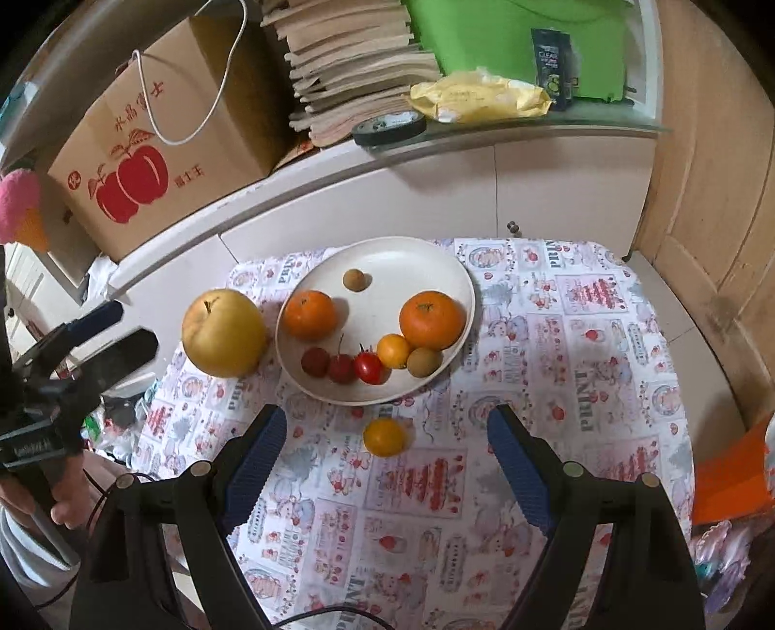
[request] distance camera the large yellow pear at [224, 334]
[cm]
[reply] 24.5 cm from the camera.
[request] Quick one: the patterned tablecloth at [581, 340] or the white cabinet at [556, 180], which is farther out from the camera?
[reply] I think the white cabinet.
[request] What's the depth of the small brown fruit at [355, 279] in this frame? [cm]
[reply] 31.0 cm from the camera.
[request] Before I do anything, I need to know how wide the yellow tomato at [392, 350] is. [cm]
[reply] The yellow tomato at [392, 350]: about 2.8 cm.
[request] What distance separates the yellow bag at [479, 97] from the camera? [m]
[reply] 0.251 m.
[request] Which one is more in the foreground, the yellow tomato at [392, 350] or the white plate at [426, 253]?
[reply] Pretty sure it's the yellow tomato.
